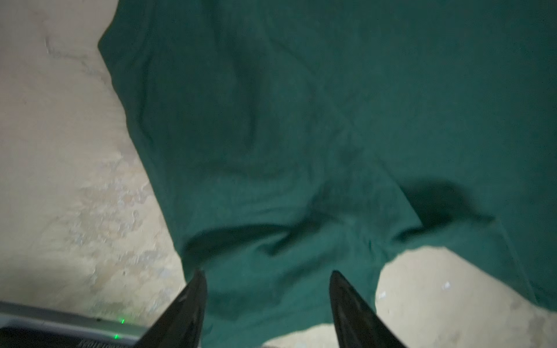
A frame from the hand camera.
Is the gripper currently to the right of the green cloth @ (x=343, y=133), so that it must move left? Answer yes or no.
No

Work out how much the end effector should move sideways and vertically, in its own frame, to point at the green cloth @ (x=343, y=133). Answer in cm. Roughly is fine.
Right: 8 centimeters, then up: 3 centimeters

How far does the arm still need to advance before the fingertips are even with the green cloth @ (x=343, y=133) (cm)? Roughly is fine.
~13 centimeters

